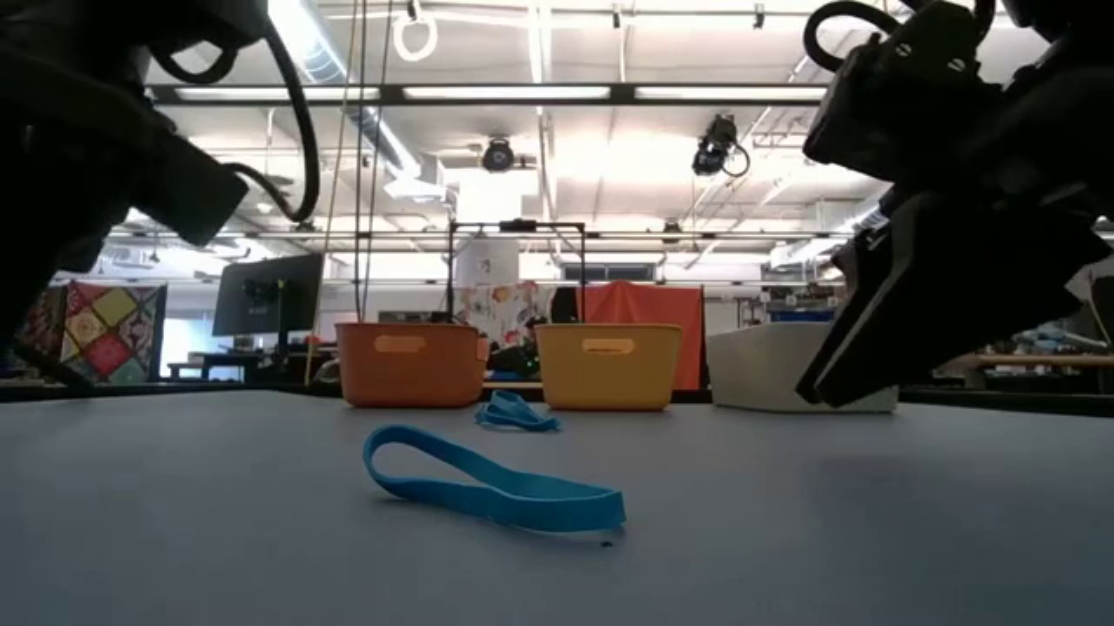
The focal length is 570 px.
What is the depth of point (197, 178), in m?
0.303
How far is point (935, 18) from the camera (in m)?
0.200
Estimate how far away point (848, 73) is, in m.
0.220
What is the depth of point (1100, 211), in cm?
17.1
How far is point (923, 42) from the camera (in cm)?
20.0
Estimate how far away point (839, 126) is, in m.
0.233
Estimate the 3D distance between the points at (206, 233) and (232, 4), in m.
0.128
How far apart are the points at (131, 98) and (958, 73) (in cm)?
31.0
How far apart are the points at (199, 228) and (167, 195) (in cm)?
2.6
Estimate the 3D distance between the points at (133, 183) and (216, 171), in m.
0.041
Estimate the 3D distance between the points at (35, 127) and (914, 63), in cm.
36.5
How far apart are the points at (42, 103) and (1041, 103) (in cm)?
31.7
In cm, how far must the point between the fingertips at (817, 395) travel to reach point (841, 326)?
3.9
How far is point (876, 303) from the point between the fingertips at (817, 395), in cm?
4.5
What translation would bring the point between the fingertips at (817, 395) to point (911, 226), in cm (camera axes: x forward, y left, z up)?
-3.4, -1.7, 6.4
